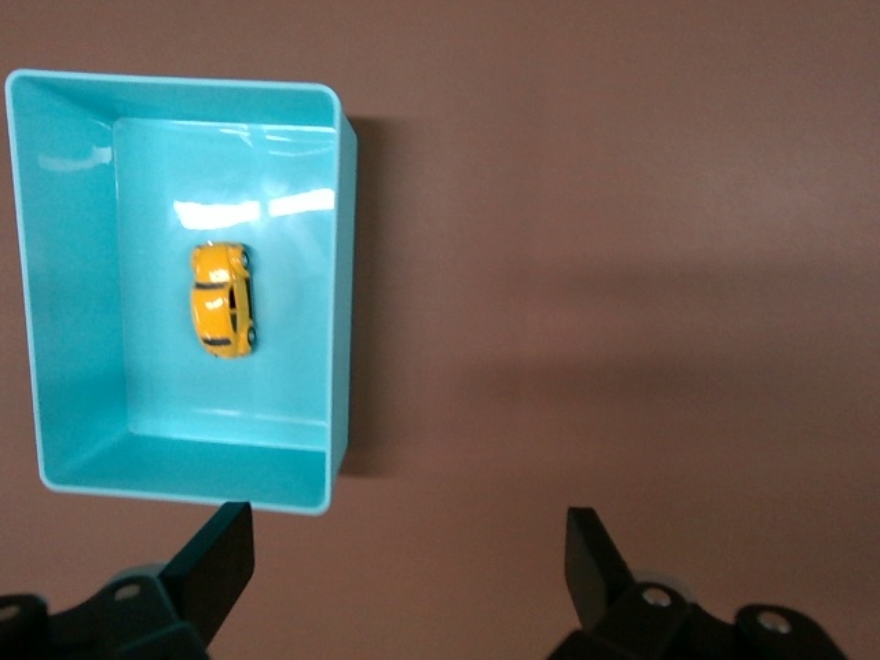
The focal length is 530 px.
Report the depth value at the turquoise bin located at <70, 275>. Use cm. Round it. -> 43 cm.
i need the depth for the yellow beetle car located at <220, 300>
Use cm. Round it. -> 46 cm.
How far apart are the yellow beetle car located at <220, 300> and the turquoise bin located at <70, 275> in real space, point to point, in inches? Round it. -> 5 in.
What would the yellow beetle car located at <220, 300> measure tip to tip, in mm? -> 101 mm.
